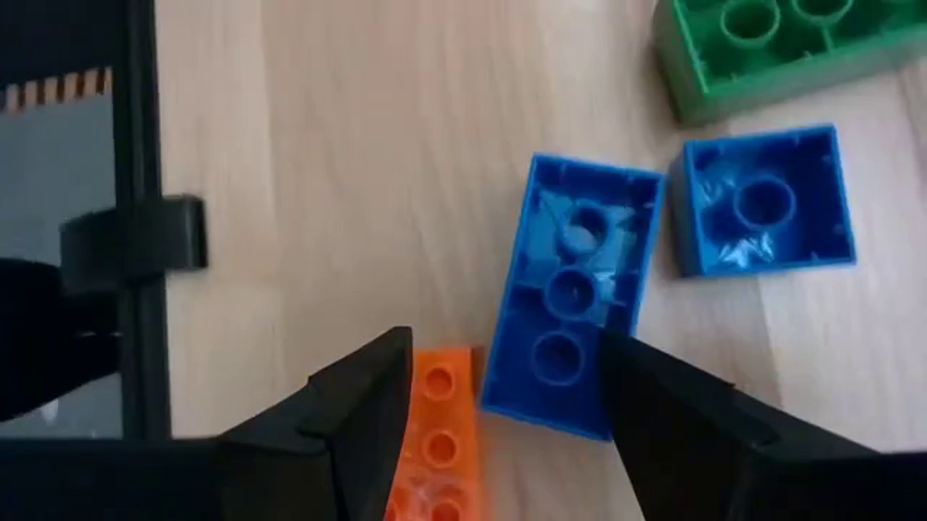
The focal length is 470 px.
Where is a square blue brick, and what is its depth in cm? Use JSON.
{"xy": [761, 204], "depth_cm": 11.1}
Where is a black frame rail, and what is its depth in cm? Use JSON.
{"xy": [138, 217], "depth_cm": 16.2}
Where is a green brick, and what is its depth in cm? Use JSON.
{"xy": [768, 51], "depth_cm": 11.4}
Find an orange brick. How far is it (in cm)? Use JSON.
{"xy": [438, 426], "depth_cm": 11.8}
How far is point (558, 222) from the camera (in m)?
0.115
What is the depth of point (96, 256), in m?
0.164
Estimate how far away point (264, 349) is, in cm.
15.2
